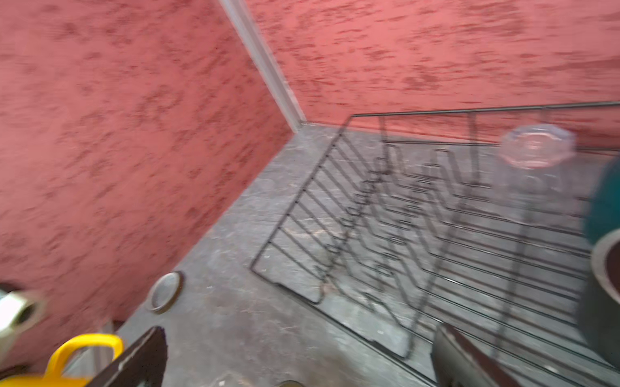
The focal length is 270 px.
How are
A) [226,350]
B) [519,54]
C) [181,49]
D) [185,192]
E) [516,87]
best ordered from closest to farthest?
[519,54] → [516,87] → [226,350] → [181,49] → [185,192]

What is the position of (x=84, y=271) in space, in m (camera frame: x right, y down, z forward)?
(-0.520, 0.169, 0.603)

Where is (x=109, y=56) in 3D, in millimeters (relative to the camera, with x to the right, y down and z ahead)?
(-420, -269, 542)

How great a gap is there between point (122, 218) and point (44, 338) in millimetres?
290

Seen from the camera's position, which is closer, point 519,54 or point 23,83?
point 519,54

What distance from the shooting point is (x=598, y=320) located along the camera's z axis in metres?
0.245

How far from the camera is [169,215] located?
2.301ft

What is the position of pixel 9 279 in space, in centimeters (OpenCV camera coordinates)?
(-60.5, 16.2, 52.0)

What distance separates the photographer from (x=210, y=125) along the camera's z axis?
0.716 m

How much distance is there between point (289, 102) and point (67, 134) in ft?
1.811

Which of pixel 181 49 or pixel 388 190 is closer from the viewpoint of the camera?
pixel 388 190

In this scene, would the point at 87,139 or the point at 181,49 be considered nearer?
the point at 87,139

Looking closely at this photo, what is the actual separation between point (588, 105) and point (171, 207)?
80.7cm

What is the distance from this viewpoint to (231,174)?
79.6cm

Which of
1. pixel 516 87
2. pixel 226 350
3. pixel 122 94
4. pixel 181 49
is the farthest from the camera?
pixel 181 49

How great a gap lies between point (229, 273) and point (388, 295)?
33.6cm

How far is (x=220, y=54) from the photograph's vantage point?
0.693 meters

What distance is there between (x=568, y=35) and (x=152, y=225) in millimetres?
829

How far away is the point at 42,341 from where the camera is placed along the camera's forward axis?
580mm

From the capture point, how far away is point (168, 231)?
2.328 feet

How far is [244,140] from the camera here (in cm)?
79.7

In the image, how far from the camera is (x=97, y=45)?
525mm

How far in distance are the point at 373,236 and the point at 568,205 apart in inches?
10.05
